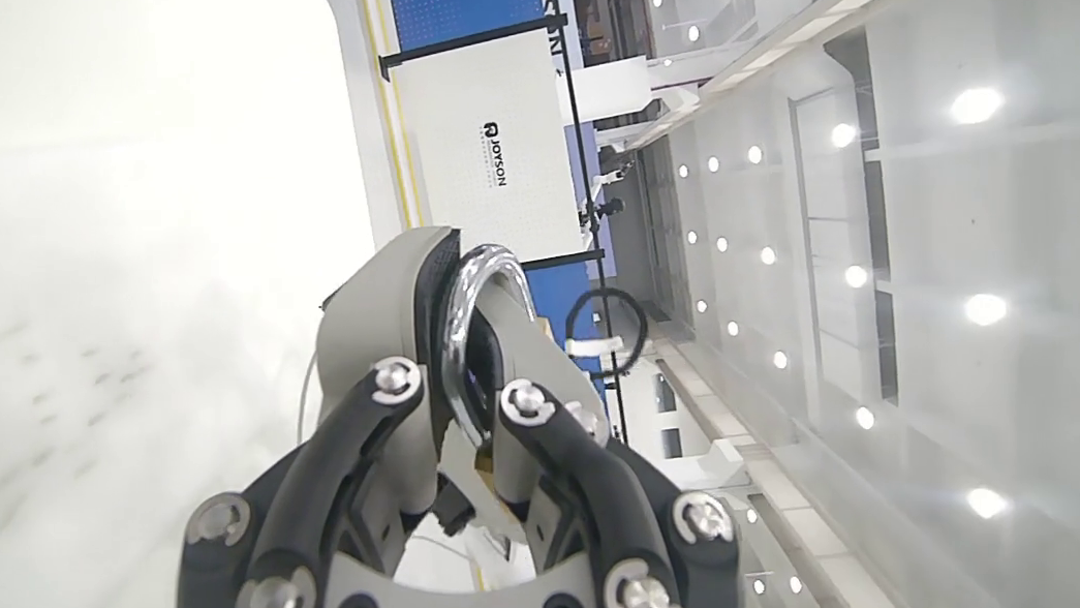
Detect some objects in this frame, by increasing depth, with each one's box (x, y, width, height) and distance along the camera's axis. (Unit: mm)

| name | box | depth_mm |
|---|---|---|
| white partition panel | [397, 30, 183, 231] | 2816 |
| blue partition panel | [526, 262, 74, 110] | 2977 |

